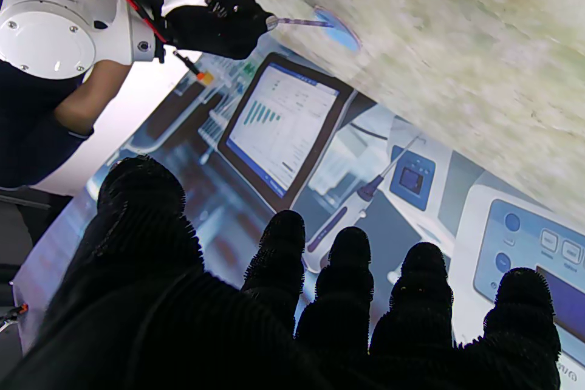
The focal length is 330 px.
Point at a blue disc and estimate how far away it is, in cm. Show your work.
Location: (341, 35)
Endpoints: (315, 9), (357, 51)
Apparent size = sqrt((357 - 315)^2 + (51 - 9)^2) = 59 px
Actual size: about 8.5 cm
Depth = focal length * actual size / apparent size = 330 * 8.5 / 59 = 47.5 cm
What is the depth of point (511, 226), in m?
0.571
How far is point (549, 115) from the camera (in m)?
0.291
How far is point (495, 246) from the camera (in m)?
0.570
